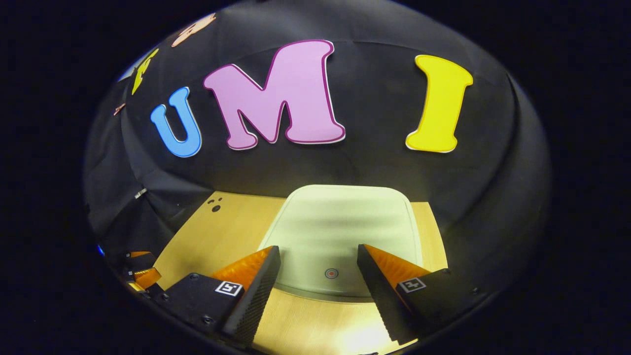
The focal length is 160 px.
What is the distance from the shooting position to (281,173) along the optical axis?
0.516 m

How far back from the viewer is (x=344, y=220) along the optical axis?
0.684ft

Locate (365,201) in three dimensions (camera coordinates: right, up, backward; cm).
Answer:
(7.7, -3.2, -23.5)

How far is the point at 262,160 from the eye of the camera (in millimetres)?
472

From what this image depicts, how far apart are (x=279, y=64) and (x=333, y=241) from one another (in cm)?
37.7

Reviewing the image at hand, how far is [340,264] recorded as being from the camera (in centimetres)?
15.1

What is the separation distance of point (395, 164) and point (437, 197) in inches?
11.10

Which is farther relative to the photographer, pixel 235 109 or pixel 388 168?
pixel 388 168

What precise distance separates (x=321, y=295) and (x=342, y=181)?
399 mm

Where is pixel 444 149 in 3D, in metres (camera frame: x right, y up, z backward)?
(0.342, 0.100, -0.304)

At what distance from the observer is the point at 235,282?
7.1cm

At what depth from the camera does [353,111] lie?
301mm

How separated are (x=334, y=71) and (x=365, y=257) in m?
0.346

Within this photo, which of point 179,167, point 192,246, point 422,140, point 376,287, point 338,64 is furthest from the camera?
point 179,167

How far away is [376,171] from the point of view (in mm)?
423

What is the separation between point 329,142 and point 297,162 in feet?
0.411

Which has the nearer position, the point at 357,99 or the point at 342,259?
the point at 342,259

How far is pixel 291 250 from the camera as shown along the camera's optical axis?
17.4cm

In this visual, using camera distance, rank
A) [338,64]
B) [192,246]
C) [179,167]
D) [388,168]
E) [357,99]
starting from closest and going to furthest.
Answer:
1. [338,64]
2. [357,99]
3. [388,168]
4. [192,246]
5. [179,167]

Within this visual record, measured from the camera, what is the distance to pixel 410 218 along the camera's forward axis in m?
0.187

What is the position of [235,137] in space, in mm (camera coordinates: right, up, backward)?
(-226, 150, -399)

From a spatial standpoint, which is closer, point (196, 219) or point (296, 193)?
point (296, 193)

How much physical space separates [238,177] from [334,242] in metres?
0.540
